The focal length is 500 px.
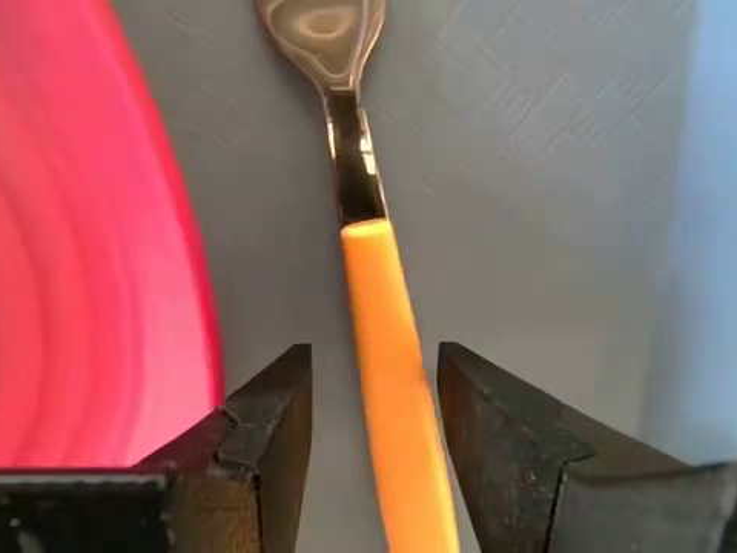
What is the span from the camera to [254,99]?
92 millimetres

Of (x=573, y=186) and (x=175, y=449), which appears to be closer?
(x=175, y=449)

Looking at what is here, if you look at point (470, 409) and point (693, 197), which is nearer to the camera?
point (470, 409)

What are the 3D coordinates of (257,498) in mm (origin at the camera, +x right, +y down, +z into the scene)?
(-13, 25, 56)

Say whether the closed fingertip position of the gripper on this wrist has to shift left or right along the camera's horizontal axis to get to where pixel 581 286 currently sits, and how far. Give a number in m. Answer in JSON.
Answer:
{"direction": "right", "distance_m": 0.046}

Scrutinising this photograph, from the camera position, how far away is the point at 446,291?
115mm

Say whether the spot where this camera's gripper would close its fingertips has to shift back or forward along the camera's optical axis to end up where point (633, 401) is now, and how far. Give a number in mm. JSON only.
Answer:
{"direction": "forward", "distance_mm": 23}

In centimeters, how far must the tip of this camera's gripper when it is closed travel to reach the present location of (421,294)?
1.8

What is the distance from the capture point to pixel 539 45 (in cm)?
9.4

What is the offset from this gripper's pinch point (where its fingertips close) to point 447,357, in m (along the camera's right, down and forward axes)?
(0.013, -0.003, -0.010)

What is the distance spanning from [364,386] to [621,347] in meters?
0.064

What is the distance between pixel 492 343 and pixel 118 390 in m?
0.086

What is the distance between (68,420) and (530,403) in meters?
0.099

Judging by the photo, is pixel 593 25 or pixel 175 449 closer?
pixel 175 449

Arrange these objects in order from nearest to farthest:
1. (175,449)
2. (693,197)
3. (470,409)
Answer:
(175,449)
(470,409)
(693,197)

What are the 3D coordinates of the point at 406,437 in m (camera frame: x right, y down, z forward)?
(0.008, 0.037, 0.116)

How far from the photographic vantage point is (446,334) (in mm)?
119

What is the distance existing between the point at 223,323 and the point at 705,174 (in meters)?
0.105

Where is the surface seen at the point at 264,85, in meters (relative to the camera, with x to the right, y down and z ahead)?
(-0.019, -0.036, 0.091)

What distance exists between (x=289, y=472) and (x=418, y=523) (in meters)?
0.065

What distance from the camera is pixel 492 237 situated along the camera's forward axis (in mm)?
110

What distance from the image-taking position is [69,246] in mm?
95

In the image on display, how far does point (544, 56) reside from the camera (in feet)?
0.313

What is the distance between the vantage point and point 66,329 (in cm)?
10.1

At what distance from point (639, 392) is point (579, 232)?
0.162 feet

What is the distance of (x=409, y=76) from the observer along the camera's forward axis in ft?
0.308

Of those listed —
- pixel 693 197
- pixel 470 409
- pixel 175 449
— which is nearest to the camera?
pixel 175 449
